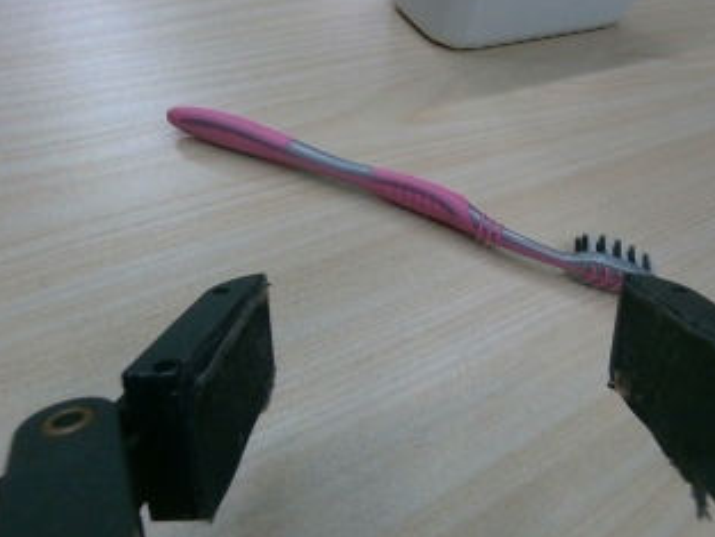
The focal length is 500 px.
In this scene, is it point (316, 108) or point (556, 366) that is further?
point (316, 108)

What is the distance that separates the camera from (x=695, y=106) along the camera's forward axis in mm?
249

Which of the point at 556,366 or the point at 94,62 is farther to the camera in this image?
the point at 94,62

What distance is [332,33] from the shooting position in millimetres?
250

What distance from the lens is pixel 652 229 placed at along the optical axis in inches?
7.44

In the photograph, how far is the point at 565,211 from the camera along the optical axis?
0.623ft

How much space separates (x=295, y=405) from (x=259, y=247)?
0.180 feet

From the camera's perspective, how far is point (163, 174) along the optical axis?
0.179 m

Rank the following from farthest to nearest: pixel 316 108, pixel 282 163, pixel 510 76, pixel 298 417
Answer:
1. pixel 510 76
2. pixel 316 108
3. pixel 282 163
4. pixel 298 417

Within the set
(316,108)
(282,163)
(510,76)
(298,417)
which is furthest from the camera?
(510,76)

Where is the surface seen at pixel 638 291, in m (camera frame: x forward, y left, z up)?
(0.086, -0.051, -0.004)

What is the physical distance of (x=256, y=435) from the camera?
0.129 metres

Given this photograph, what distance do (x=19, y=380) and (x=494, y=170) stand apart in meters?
0.171

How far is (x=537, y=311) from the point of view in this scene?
0.524 feet

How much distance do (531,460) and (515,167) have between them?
12.0 cm

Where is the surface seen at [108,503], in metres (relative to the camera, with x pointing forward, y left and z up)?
(0.052, 0.025, -0.024)

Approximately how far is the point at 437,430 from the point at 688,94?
24.6cm

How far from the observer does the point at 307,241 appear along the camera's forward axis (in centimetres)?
16.8

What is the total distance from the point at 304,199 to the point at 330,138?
0.036 metres

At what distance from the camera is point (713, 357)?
6.7 centimetres

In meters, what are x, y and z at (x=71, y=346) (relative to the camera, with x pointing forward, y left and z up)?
(0.139, 0.075, -0.021)

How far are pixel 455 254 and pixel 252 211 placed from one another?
0.071 meters

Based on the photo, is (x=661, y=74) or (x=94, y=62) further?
(x=661, y=74)
